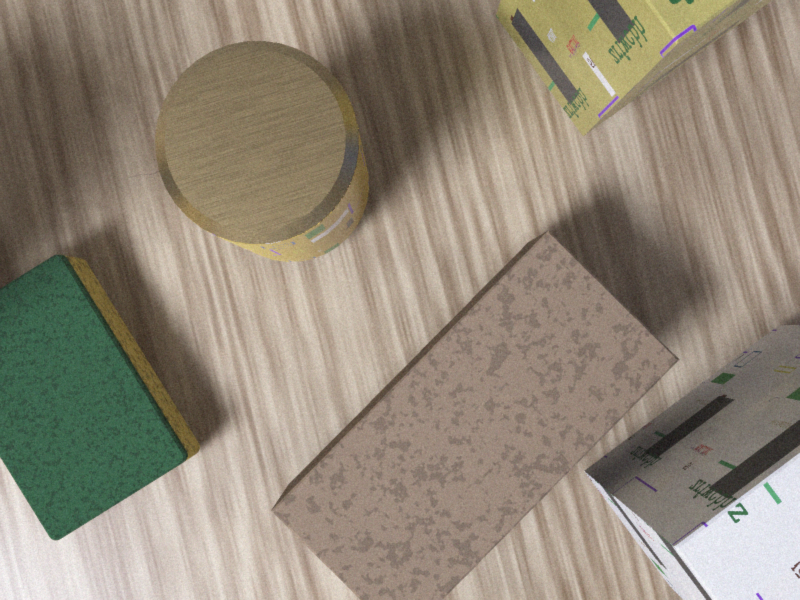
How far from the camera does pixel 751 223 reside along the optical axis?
0.471 m

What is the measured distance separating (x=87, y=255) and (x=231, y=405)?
3.53 inches

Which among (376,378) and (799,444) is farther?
(376,378)

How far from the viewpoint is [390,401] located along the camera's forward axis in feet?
1.328

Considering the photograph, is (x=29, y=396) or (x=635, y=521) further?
(x=29, y=396)

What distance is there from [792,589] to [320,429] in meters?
0.216

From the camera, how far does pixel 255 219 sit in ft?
1.145

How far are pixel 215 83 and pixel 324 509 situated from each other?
0.524 feet

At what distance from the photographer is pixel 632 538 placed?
0.469 meters

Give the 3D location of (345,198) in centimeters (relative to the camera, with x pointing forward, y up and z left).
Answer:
(36.3, 3.4, 1.8)

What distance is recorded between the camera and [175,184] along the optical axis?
1.146 feet

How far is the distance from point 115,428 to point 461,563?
0.147 m

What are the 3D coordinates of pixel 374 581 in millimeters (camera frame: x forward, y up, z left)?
(404, -104, 9)

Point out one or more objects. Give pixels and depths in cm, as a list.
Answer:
- sponge (79,399): 43.6 cm

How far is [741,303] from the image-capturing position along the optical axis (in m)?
0.471

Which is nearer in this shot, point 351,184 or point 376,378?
point 351,184

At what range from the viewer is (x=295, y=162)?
1.146ft

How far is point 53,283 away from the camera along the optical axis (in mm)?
437
